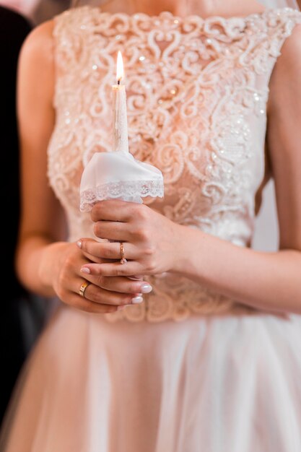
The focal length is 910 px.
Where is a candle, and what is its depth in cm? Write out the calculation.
Pixel: (120, 110)
Edge pixels: (119, 51), (120, 150)
Apparent span = √((120 − 119)² + (150 − 51)²) = 99 px
Physical span ≈ 14.5 cm
Distance from the camera = focal length × physical span ÷ apparent span = 910 × 14.5 ÷ 99 = 133.3 cm
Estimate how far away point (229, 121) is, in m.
1.759
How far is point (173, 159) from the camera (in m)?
1.739
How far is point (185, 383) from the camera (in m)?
1.739
